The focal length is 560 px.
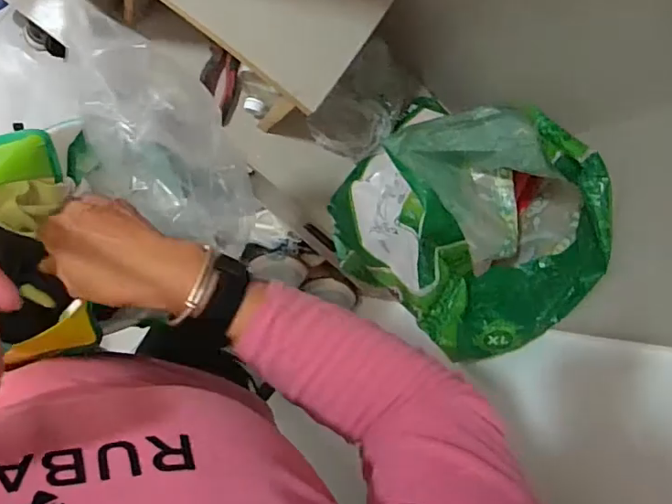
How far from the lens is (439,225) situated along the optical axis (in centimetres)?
58.7

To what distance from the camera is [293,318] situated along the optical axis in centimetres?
36.1

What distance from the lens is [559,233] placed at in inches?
29.95

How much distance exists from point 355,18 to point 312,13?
0.057 m

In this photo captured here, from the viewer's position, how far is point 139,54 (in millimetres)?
766

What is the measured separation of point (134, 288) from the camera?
0.341 meters

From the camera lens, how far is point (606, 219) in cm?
59.7

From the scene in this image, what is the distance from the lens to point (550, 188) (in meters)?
0.833

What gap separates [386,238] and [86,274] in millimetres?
554

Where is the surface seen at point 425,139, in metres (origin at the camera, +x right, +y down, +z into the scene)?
(0.103, -0.120, 0.618)

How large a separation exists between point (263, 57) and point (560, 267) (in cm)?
46.5

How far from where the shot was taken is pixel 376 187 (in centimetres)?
84.2

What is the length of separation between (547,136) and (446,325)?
23.8 cm

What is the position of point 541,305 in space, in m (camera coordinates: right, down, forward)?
(0.254, 0.069, 0.652)

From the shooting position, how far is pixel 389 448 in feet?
1.099

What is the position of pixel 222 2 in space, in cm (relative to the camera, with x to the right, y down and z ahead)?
(-13.0, -31.4, 65.0)
